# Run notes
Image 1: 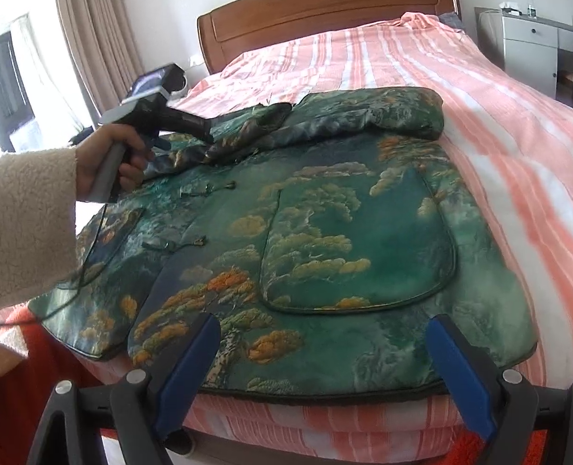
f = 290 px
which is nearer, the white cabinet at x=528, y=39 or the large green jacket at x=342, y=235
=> large green jacket
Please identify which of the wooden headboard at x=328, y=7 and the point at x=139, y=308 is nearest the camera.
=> point at x=139, y=308
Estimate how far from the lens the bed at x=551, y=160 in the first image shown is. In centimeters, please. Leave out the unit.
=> 24.7
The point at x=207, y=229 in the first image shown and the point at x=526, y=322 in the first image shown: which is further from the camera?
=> point at x=207, y=229 in the first image shown
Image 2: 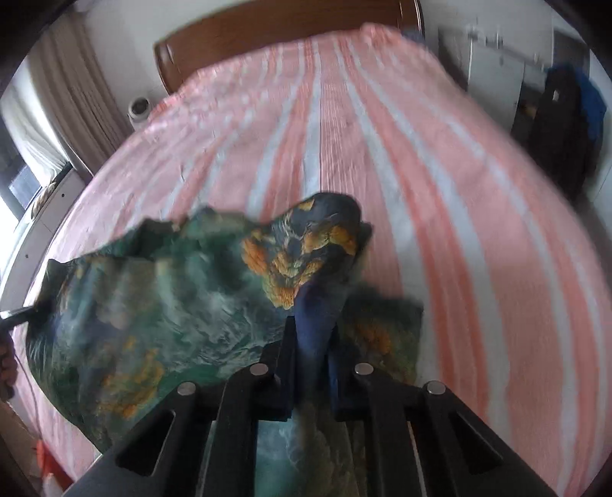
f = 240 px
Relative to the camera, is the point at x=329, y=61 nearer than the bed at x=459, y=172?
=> No.
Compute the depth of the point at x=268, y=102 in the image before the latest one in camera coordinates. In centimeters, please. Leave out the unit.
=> 78.1
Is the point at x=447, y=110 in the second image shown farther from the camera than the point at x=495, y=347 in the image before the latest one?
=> Yes.
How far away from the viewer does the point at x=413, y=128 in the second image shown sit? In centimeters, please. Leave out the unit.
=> 38.1
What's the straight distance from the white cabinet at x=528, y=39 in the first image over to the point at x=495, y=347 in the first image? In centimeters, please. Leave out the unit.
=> 200.3
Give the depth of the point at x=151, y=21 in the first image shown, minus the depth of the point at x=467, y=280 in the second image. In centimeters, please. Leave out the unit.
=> 166.2
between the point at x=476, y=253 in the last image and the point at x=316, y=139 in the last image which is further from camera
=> point at x=316, y=139 in the last image
